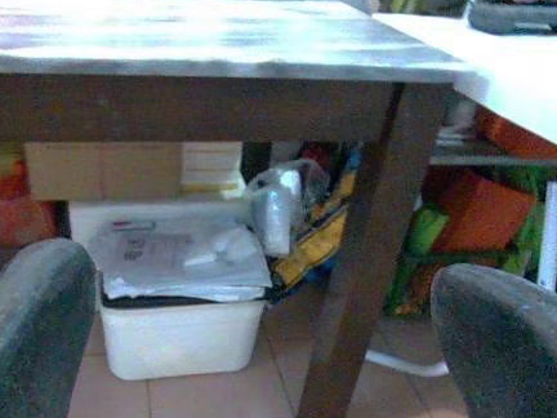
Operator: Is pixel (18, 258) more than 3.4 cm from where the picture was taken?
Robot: Yes
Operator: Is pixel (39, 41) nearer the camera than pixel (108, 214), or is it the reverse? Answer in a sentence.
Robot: Of pixel (39, 41) and pixel (108, 214), the shallower in depth is pixel (39, 41).
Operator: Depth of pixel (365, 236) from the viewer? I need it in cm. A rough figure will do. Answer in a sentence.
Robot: The range from the camera to pixel (365, 236) is 69 cm.
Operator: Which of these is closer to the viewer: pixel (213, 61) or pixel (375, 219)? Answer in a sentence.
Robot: Measured from the camera, the closer of pixel (213, 61) and pixel (375, 219) is pixel (213, 61).
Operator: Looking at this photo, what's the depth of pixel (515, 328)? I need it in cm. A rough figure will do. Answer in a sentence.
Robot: Relative to the camera, pixel (515, 328) sits at a depth of 8 cm.
